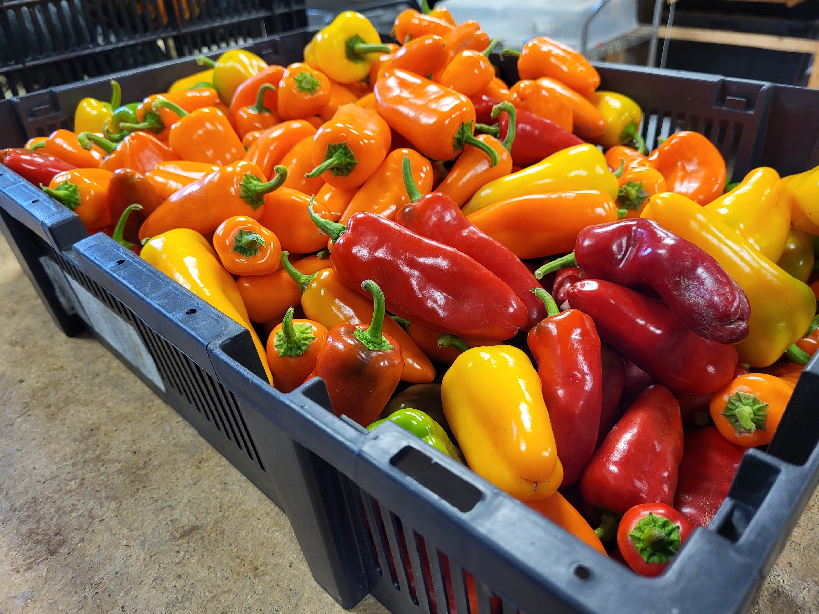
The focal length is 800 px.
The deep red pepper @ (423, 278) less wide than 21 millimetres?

No.

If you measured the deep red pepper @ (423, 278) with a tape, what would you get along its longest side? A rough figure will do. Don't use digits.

One hundred two millimetres.

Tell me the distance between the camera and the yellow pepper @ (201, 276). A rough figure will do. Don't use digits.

Three hundred fifty-five millimetres.

